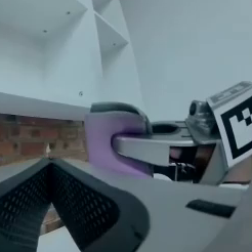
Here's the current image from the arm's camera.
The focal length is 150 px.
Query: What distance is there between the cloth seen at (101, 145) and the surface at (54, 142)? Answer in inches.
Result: 18.5
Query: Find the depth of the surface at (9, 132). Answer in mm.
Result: 433
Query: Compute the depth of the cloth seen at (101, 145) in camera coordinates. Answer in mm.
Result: 233
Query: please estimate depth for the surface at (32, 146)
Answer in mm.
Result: 522
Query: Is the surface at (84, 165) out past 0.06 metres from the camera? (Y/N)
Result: Y.
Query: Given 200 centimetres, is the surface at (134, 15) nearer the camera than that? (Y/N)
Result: Y.
